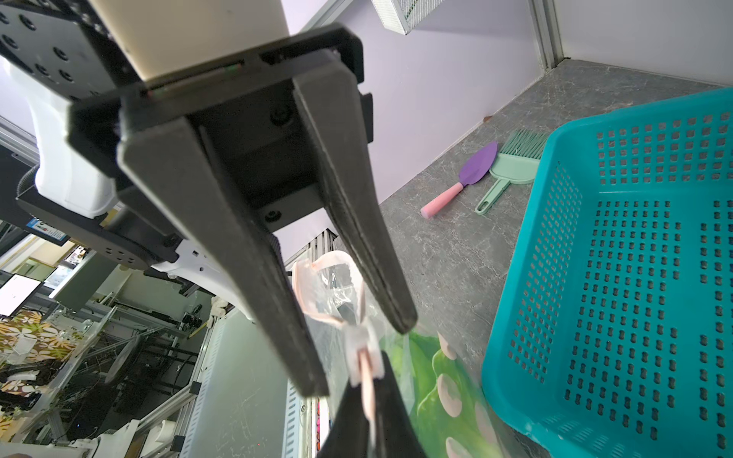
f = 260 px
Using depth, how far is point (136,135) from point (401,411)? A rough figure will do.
It comes to 9 cm.

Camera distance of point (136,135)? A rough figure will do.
The depth is 7 cm.

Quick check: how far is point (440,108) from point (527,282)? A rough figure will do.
They're about 48 cm apart.

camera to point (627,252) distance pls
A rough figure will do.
I'd estimate 31 cm.

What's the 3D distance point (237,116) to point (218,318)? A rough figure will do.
approx 108 cm

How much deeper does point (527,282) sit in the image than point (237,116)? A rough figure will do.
21 cm, approximately.

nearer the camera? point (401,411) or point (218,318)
Point (401,411) is closest.

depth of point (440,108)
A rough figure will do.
64 cm or so.

